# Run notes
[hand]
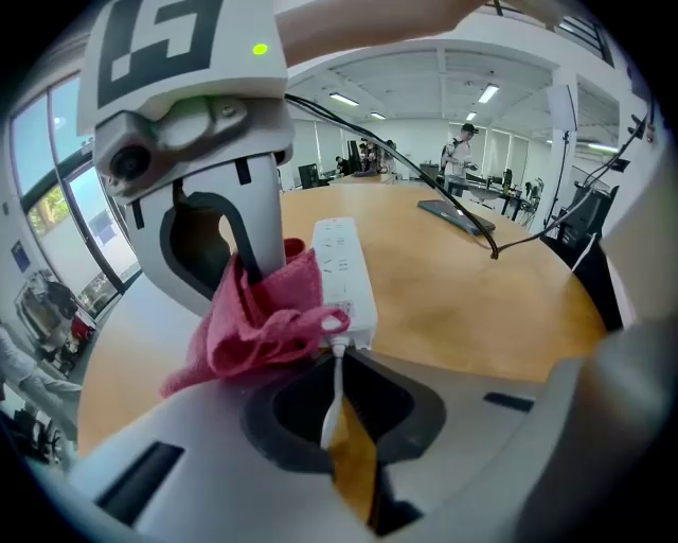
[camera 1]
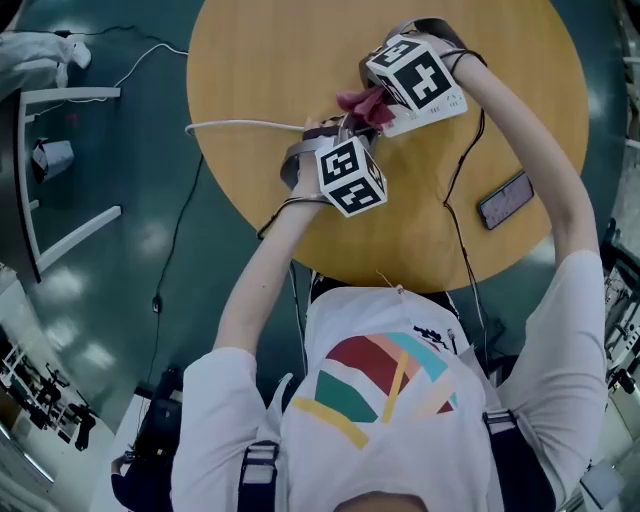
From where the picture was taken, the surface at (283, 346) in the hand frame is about 6.6 cm away.
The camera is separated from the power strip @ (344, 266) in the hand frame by 13.4 cm.
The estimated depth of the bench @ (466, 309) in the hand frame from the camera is 12.8 cm.
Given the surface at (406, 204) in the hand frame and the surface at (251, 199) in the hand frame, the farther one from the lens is the surface at (406, 204) in the hand frame.
